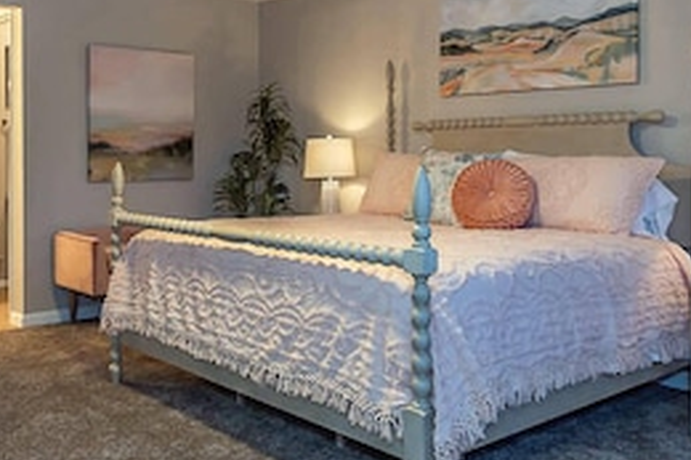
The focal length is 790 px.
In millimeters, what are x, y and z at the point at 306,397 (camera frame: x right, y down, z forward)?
(-150, 600, 2877)

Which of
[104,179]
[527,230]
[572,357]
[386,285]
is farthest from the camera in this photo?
[104,179]

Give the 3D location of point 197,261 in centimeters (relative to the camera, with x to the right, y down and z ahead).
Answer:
(-64, 14, 337)

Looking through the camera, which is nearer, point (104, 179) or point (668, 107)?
point (668, 107)

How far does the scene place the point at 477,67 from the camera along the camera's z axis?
488cm

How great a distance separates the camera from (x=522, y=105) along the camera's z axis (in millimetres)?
4739

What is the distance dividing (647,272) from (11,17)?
4.13m

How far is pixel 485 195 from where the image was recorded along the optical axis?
4.00 meters

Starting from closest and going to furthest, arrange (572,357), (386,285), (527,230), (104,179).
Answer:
(386,285)
(572,357)
(527,230)
(104,179)

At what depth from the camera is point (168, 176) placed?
229 inches

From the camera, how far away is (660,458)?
10.7 feet

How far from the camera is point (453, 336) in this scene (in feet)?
8.42

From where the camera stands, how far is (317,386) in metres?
2.81

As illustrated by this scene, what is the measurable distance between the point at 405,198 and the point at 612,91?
1.24 metres

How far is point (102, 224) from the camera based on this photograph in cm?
549

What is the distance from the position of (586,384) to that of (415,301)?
108 cm

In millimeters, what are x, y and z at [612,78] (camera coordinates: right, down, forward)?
(1384, -803, 4353)

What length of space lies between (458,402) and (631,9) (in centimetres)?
263

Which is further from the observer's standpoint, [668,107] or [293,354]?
[668,107]

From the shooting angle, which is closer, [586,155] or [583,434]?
[583,434]

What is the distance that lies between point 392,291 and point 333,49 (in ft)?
11.5

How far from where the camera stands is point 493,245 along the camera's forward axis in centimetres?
328

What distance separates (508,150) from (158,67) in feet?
8.53
